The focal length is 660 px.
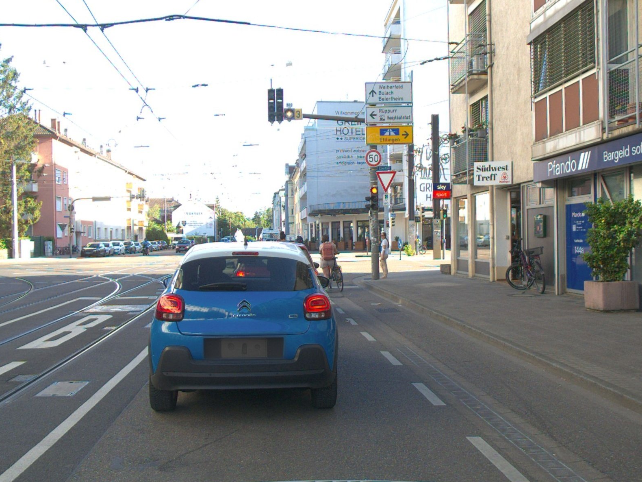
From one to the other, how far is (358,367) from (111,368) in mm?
2967

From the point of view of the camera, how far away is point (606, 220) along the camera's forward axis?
1152 centimetres

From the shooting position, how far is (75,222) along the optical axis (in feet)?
247

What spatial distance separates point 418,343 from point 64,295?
12039mm

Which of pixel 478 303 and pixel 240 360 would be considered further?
pixel 478 303

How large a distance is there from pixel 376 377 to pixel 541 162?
9035mm

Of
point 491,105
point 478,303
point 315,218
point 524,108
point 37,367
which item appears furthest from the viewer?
point 315,218

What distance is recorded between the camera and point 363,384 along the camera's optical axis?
7.15 m

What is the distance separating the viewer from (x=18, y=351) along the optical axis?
9.07 meters

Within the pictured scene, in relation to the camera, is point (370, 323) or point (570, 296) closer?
point (370, 323)

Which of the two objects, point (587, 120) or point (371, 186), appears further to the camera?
point (371, 186)

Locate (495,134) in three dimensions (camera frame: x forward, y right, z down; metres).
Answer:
(18.92, 5.04, -2.91)

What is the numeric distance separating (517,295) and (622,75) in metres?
5.30

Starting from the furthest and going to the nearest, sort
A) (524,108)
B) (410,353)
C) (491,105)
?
(491,105) > (524,108) > (410,353)

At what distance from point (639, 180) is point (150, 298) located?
11464 millimetres

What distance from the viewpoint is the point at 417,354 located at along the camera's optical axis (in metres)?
9.03

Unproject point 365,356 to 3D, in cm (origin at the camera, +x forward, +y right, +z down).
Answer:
(872, 58, 146)

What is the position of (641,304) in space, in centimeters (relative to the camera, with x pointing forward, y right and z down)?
(1143, 556, 105)

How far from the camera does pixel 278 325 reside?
5577mm

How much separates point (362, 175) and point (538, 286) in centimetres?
5952

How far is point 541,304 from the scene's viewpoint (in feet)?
42.8

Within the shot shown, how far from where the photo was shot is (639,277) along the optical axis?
1178cm

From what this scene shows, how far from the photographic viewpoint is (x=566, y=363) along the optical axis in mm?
7478
